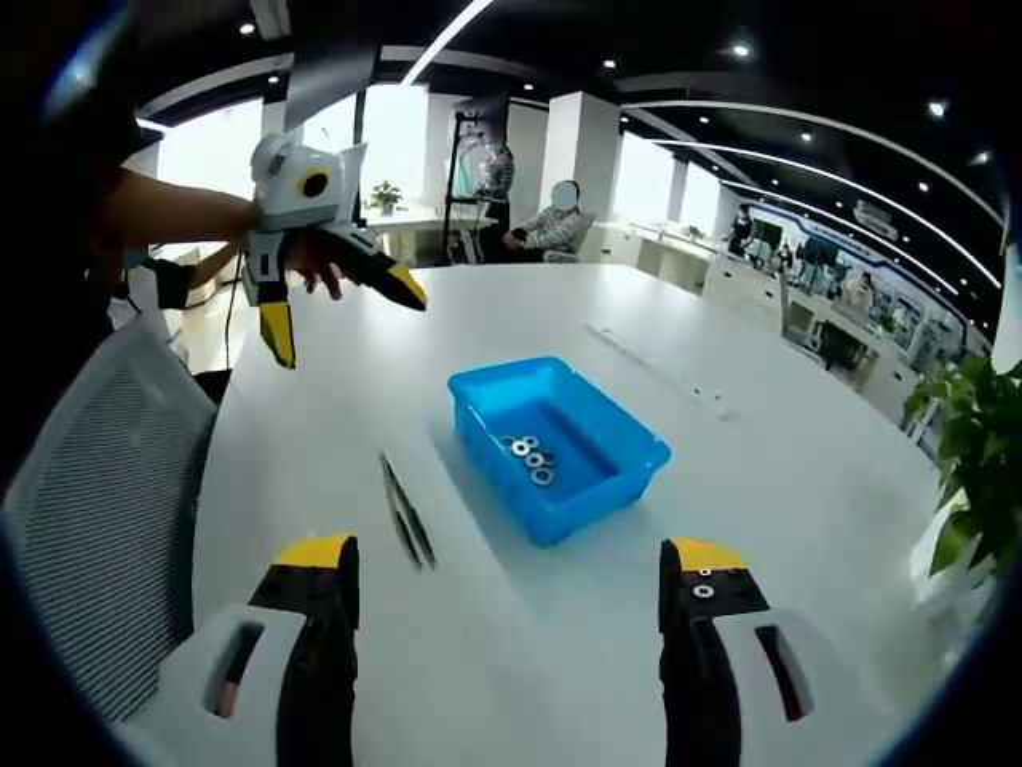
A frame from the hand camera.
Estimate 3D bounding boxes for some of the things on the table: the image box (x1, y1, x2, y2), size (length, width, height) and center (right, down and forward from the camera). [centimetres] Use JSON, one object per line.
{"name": "blue plastic bin", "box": [449, 358, 671, 546], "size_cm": [17.3, 12.7, 5.3], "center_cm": [3.3, 4.6, 27.9]}

